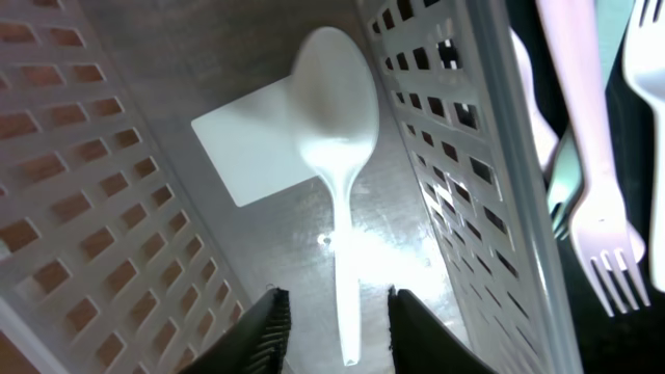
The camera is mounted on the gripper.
**Question:** If the aim is to nudge the white utensil at (x=334, y=91) so it ends up nearer the handle at (x=566, y=15), should the gripper contact the white utensil at (x=334, y=91) on its left or right side from the camera's perspective?
**Answer:** Left

**Question:** So that the arms' paths don't cross, which object should the right-hand arm in the image handle, the white utensil at (x=334, y=91) or the handle at (x=566, y=15)?
**Answer:** The handle

**Question:** If horizontal pixel positions are counted from the image's left edge, is the white plastic fork at (x=596, y=222)'s value smaller or larger than the gripper's?
**Answer:** Larger

**Question:** From the viewpoint of someone looking out from the camera, is the white plastic fork at (x=596, y=222) on their left or right?
**Answer:** Right

